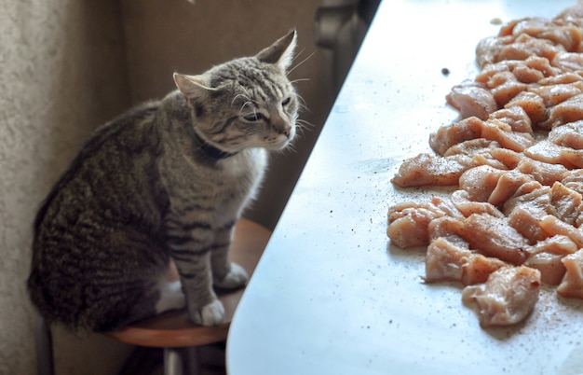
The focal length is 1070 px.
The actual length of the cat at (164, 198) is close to 1.4 feet.
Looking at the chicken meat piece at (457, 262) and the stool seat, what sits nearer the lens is the chicken meat piece.
